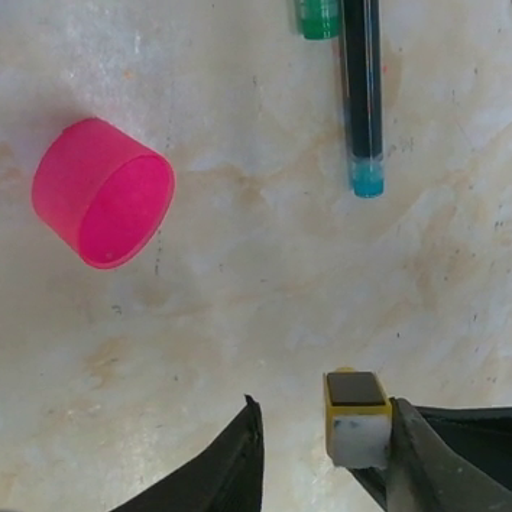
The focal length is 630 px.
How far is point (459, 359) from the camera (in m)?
0.28
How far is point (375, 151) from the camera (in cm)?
18.3
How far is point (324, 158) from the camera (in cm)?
18.3
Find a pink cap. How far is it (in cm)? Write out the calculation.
Location: (103, 180)
Edge pixels: (68, 243), (133, 139)
Span in the image = sqrt((133 - 68)**2 + (243 - 139)**2) = 123 px
Real span ~ 2.4 cm
Distance = focal length * real span / span in the image = 630 * 2.4 / 123 = 12.3 cm
